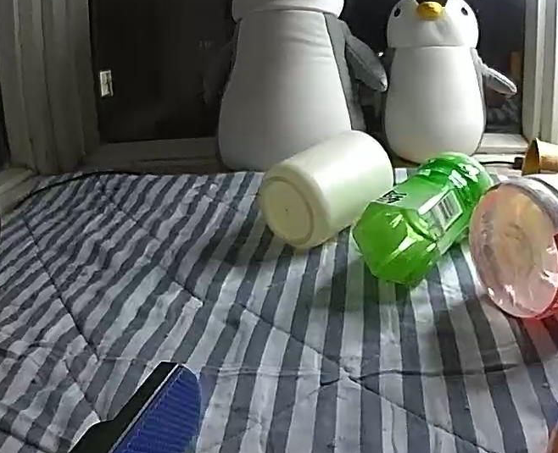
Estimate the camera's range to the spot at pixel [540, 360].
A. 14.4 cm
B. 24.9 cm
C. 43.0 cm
B. 24.9 cm
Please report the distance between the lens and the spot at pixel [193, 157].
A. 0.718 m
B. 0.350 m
A. 0.718 m
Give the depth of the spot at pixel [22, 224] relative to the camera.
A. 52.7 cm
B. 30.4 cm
A. 52.7 cm
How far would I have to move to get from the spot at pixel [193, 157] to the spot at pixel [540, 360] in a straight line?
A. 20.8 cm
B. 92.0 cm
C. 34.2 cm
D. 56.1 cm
D. 56.1 cm
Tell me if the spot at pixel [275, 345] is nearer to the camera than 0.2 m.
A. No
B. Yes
A. No
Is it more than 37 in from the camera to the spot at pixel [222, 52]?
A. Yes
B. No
B. No
